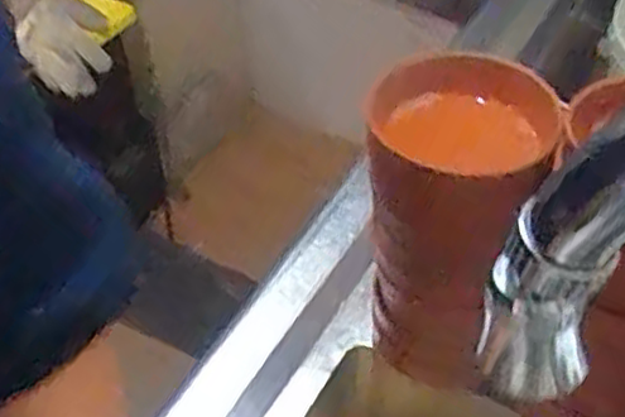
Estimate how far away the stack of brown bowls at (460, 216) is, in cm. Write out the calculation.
Edges: (464, 52), (464, 388)
True size ≈ 22.2 cm
Apparent size = 388 − 52 = 336 px
Focal length ≈ 850 px
Distance = focal length × true size / apparent size = 850 × 22.2 / 336 = 56.2 cm
